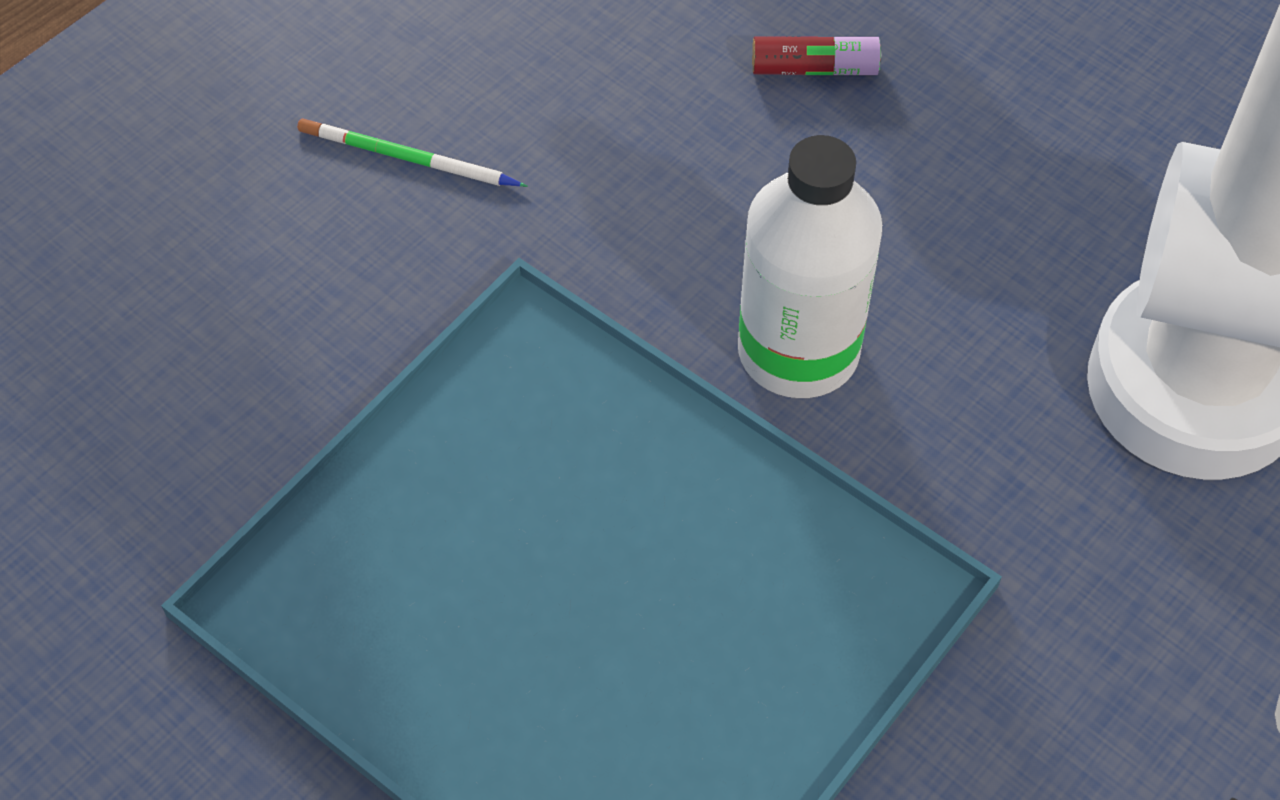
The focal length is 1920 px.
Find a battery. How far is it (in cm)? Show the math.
Location: (816, 55)
Endpoints: (752, 55), (881, 55)
Apparent size = 881 - 752 = 129 px
Physical size ~ 7.1 cm
Distance = focal length * physical size / apparent size = 1920 * 7.1 / 129 = 105.7 cm
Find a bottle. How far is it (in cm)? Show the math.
Location: (808, 272)
Endpoints: (745, 255), (873, 277)
Apparent size = sqrt((873 - 745)**2 + (277 - 255)**2) = 130 px
Physical size ~ 6.1 cm
Distance = focal length * physical size / apparent size = 1920 * 6.1 / 130 = 90.1 cm
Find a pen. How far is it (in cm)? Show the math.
Location: (406, 153)
Endpoints: (298, 124), (527, 186)
Apparent size = sqrt((527 - 298)**2 + (186 - 124)**2) = 237 px
Physical size ~ 13.3 cm
Distance = focal length * physical size / apparent size = 1920 * 13.3 / 237 = 107.7 cm
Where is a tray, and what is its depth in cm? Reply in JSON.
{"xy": [580, 579], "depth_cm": 90.7}
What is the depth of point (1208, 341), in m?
0.883
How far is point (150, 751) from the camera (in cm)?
86.5
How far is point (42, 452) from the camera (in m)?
0.948
